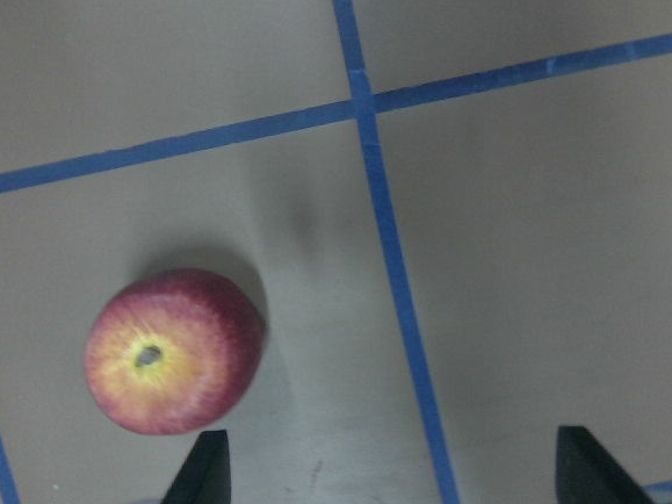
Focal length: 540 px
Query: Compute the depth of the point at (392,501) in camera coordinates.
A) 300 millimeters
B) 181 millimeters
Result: A
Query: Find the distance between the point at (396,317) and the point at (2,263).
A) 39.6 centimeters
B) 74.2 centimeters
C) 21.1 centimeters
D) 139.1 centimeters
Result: C
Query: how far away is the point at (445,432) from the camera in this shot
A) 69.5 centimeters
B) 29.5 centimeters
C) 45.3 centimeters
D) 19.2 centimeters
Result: B
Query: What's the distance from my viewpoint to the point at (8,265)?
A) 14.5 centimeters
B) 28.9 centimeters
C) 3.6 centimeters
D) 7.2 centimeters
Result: B
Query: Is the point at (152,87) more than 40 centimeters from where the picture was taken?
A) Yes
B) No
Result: B
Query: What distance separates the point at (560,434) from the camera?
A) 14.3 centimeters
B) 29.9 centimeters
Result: A
